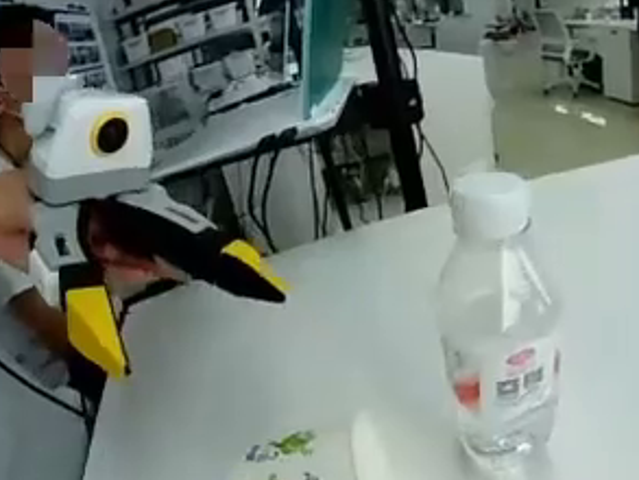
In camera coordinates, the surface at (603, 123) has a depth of 303cm.
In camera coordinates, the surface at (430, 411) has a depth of 29cm.
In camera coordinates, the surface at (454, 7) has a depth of 474cm.
